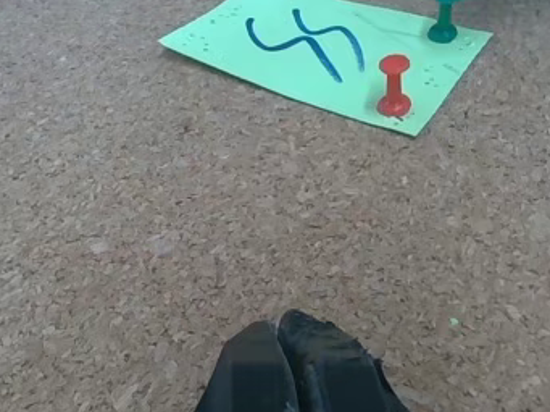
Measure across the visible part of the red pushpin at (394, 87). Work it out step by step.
Actual size ≈ 1.3 cm
Edges: (394, 55), (394, 115)
Size in pixels = 115 - 55 = 60 px
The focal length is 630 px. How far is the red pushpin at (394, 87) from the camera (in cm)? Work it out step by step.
Distance = focal length * actual size / size in pixels = 630 * 1.3 / 60 = 13.7 cm
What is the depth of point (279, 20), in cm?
18.0
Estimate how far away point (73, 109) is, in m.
0.159
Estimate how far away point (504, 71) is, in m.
0.156
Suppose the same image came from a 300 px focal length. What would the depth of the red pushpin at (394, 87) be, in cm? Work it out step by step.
Distance = focal length * actual size / size in pixels = 300 * 1.3 / 60 = 6.5 cm
